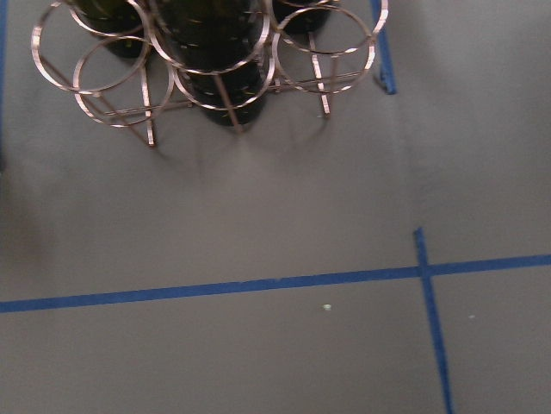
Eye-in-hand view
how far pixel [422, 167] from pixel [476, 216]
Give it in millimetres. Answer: 67 millimetres
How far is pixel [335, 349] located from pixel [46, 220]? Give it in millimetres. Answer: 306 millimetres
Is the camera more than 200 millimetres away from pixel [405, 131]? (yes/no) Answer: Yes
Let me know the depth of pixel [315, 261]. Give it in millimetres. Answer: 374 millimetres
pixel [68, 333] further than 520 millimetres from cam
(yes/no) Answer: No
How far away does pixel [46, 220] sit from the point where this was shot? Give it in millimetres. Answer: 397 millimetres
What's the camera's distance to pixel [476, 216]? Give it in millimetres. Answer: 371 millimetres
